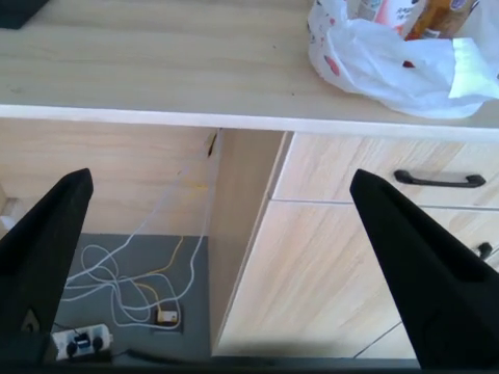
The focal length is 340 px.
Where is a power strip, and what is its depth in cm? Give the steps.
Pixel: (97, 331)
Edges: (80, 327), (85, 354)
Size in the image = √((85 − 80)² + (354 − 327)²) = 27 px
Physical size ≈ 8.8 cm
Depth = focal length × physical size / size in the image = 340 × 8.8 / 27 = 110.8 cm
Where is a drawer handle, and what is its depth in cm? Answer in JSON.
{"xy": [475, 180], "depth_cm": 48.4}
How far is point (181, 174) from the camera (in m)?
1.10
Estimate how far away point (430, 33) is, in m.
0.45
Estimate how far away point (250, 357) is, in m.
1.07
